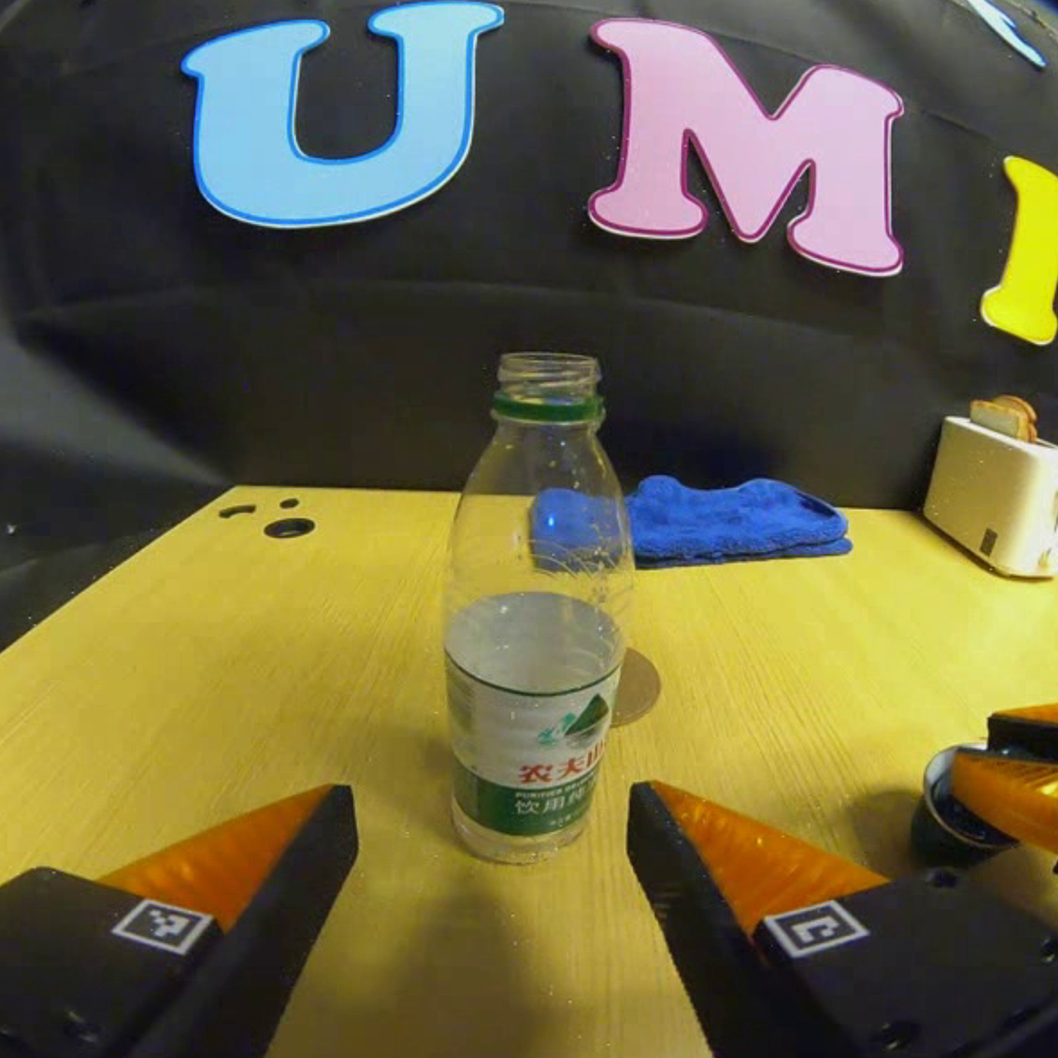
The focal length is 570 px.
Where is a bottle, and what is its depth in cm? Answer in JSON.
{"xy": [540, 533], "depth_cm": 15.9}
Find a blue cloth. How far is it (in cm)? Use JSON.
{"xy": [755, 519], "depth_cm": 54.3}
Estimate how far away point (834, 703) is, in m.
0.308
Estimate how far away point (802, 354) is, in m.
0.522
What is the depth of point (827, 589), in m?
0.457
